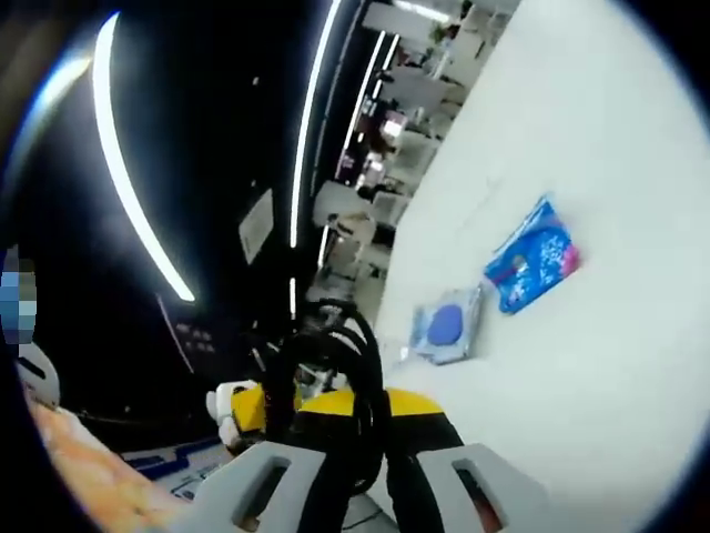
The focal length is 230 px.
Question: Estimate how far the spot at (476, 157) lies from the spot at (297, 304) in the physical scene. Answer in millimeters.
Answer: 5489 millimeters

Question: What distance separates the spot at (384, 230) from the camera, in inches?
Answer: 138.1 inches

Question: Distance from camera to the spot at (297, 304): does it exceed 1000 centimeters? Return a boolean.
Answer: false

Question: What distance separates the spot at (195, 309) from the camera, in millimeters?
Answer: 692 millimeters

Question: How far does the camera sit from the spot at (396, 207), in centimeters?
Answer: 290.1 centimeters

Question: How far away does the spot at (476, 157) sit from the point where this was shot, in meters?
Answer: 0.474 meters

